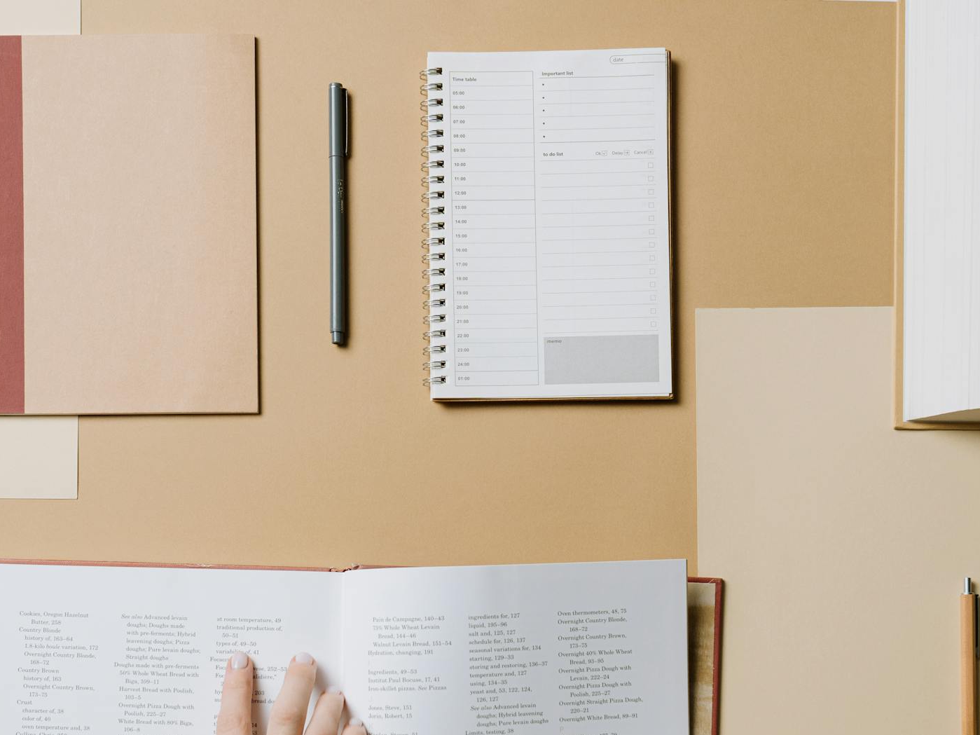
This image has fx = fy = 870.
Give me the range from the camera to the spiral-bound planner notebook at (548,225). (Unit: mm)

It's about 482 mm away.

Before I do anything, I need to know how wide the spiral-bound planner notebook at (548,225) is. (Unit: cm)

I'd say 13.5 cm.

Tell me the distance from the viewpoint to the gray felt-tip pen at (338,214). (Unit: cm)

It's roughly 48.2 cm from the lens.

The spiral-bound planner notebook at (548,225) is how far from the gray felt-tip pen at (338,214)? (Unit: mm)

Estimated: 116 mm.

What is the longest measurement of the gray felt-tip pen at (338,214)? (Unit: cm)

Best guess, 14.4 cm.

